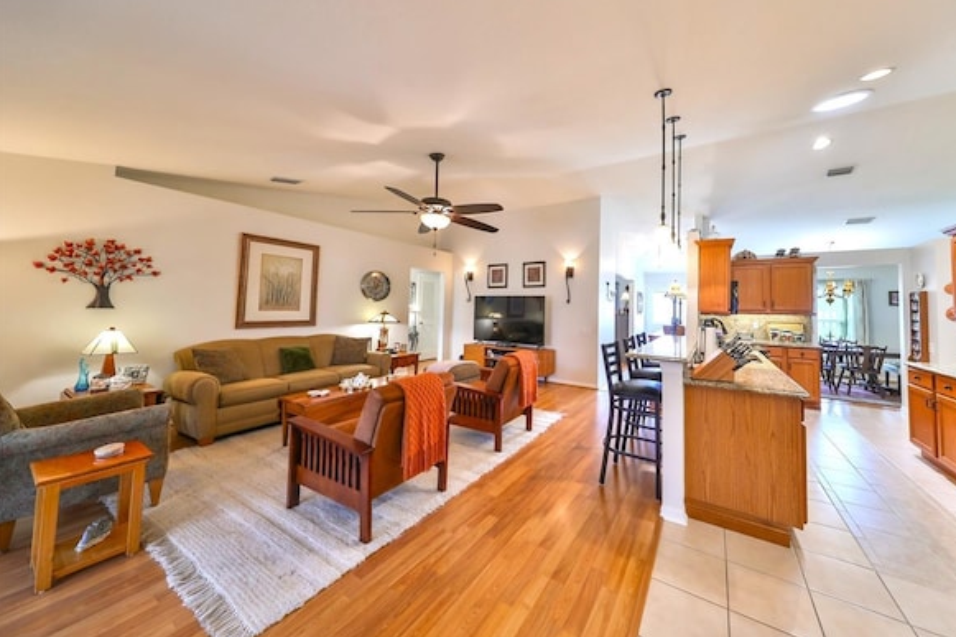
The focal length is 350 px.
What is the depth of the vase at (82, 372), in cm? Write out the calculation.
Opposite edges: (86, 356), (79, 392)
Physical size ≈ 32.0 cm
Size in the image = √((86 - 79)² + (392 - 356)²) = 37 px
Distance from the camera = focal length · physical size / size in the image = 350 · 32.0 / 37 = 302.7 cm
